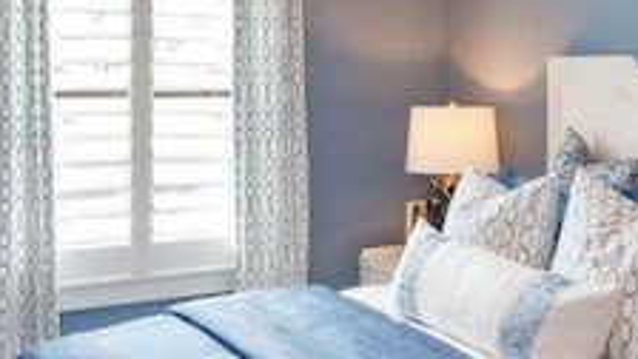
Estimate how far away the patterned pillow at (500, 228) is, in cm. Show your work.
Edges: (444, 225), (558, 225)
Physical size ≈ 33.1 cm
Apparent size = 558 - 444 = 114 px
Focal length ≈ 950 px
Depth = focal length * physical size / apparent size = 950 * 33.1 / 114 = 275.8 cm
